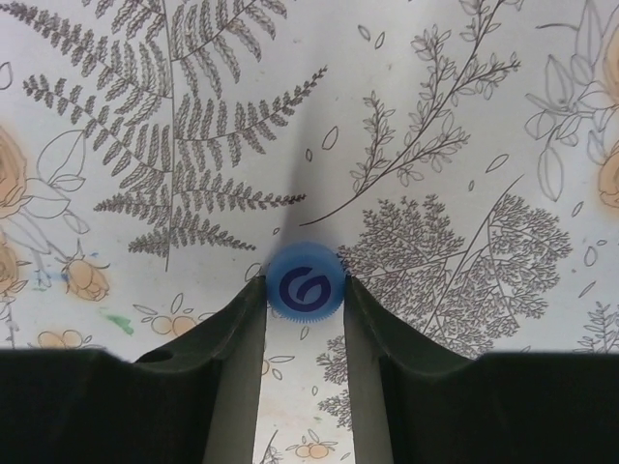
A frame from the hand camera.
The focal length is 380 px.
How wide should I open the fingers to get around the blue bottle cap at (306, 275)? (Unit: millimetres)
29 mm
what depth is the blue bottle cap at (306, 275) at
(Unit: millimetres)
139 mm
